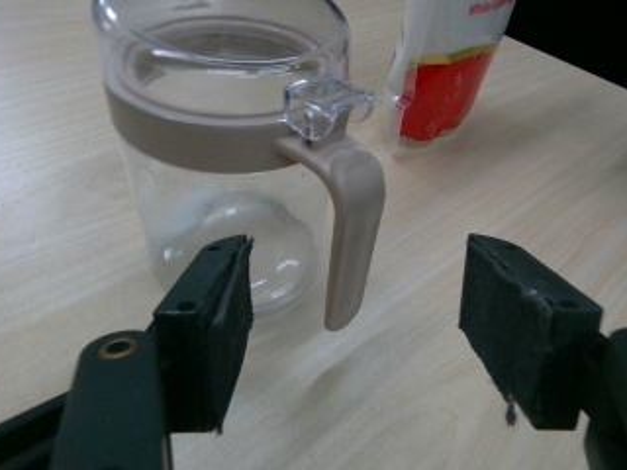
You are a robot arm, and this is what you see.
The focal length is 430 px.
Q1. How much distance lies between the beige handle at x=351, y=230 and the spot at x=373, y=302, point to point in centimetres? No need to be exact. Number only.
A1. 8

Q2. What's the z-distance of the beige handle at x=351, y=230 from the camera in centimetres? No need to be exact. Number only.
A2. 12

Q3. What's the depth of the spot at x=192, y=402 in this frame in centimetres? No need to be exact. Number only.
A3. 7

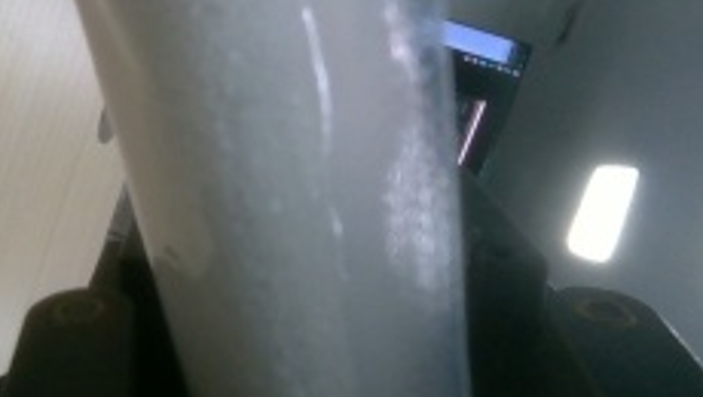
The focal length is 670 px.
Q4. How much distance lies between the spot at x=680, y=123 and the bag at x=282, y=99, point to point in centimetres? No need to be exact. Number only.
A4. 363

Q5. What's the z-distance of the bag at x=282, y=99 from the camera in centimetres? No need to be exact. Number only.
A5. 6

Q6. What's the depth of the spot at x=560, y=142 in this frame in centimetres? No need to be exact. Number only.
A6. 409

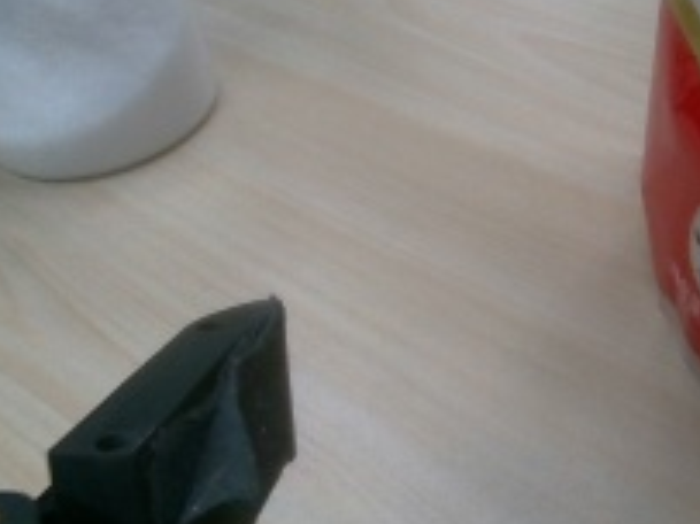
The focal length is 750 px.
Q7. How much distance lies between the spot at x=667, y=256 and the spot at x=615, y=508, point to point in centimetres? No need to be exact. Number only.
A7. 6

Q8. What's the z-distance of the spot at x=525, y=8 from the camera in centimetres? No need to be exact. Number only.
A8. 30

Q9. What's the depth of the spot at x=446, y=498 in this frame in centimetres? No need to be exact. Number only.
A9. 16

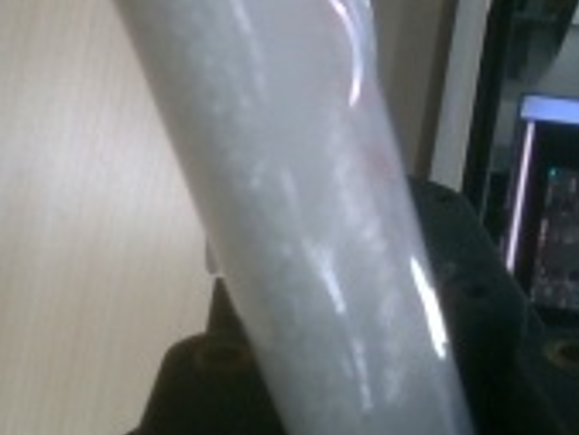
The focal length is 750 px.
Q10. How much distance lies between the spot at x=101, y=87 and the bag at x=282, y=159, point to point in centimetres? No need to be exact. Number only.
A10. 28

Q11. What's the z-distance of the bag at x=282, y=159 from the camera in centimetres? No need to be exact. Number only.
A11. 6

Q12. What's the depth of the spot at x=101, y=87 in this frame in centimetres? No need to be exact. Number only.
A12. 32

